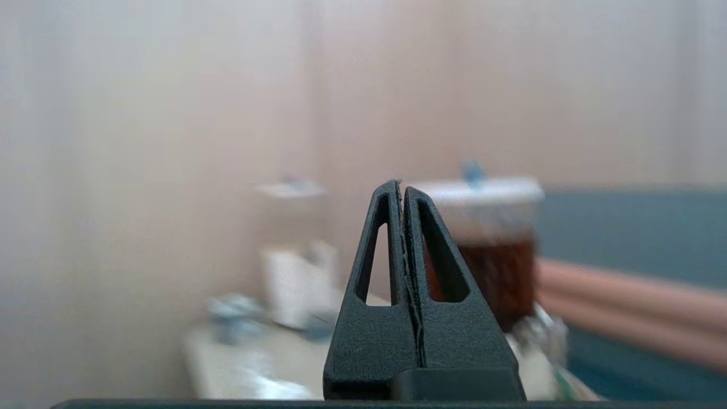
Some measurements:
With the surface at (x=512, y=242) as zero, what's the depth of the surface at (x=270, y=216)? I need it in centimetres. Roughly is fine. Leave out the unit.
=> 87
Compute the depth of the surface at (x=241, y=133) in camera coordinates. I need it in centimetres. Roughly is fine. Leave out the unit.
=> 135
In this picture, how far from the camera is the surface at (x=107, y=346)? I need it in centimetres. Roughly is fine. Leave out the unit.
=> 117
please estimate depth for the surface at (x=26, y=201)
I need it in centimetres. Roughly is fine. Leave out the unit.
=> 108
